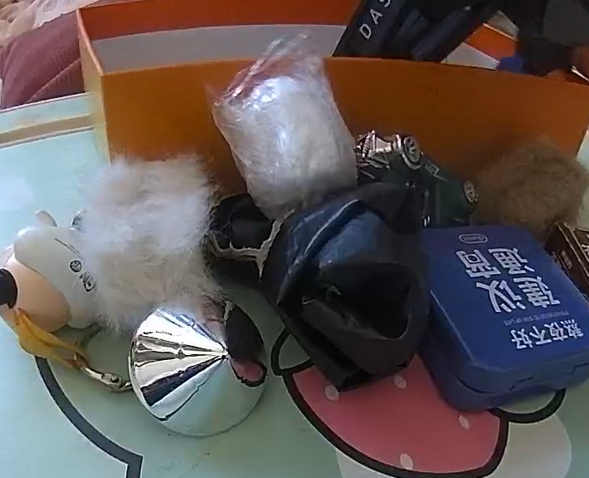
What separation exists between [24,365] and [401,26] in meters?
0.17

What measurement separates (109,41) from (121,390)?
7.55 inches

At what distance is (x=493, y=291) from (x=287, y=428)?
0.07 metres

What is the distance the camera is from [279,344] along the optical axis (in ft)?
0.49

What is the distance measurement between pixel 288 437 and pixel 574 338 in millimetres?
91

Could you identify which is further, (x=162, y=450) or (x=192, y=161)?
(x=192, y=161)

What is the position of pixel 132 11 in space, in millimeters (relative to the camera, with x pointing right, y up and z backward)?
(-77, 123, -239)

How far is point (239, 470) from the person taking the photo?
0.11 meters

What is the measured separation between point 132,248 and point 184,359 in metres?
0.03

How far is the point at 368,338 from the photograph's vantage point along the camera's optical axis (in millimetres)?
116

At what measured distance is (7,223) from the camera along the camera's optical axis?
18.6cm

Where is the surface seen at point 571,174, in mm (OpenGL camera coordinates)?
(118, 34, -194)

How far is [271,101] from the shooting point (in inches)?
5.60

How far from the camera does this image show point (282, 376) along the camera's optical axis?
5.48 inches

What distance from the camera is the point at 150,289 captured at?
12.7cm

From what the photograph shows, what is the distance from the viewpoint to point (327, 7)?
0.28 metres

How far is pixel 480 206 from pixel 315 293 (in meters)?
0.10

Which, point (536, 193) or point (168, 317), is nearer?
point (168, 317)

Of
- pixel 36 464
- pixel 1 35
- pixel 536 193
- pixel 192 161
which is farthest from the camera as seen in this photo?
pixel 1 35

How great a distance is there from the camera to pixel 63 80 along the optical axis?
1.025 feet

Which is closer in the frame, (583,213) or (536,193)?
(536,193)

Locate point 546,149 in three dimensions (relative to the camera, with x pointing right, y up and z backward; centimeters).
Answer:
(10.9, 4.4, -20.0)

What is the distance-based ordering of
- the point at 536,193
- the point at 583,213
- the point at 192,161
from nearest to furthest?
the point at 192,161, the point at 536,193, the point at 583,213
